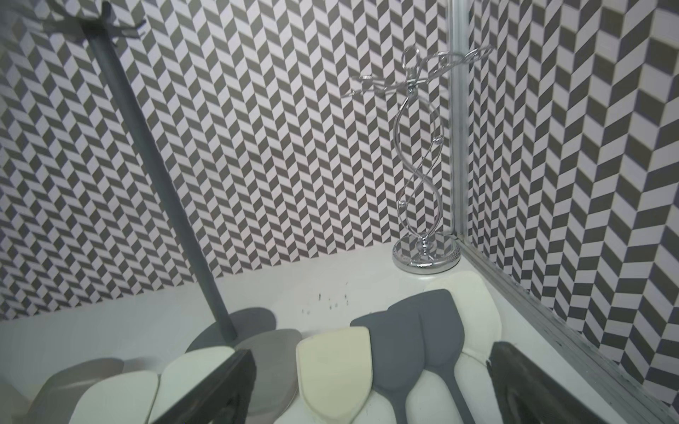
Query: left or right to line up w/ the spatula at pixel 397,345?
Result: Right
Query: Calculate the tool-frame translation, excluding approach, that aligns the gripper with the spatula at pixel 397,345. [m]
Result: Right: 0.050 meters; down: 0.164 meters
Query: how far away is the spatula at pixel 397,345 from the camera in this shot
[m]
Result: 0.283 meters
